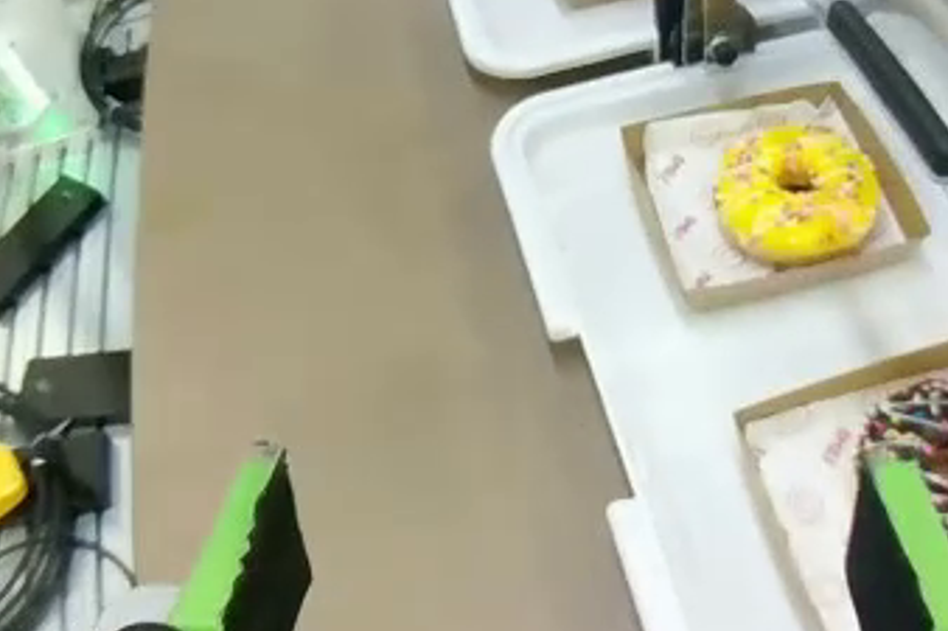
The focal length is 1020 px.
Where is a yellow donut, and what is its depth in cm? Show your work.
Pixel: (797, 197)
Edges: (716, 196), (879, 196)
Apparent span = 879 - 716 = 163 px
Actual span ~ 9.1 cm
Distance = focal length * actual span / apparent span = 1020 * 9.1 / 163 = 56.9 cm
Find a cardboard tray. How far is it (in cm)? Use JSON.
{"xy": [725, 295], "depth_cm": 53.3}
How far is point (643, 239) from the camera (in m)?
0.576
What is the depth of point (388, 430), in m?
0.519
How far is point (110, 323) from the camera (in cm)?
78.0
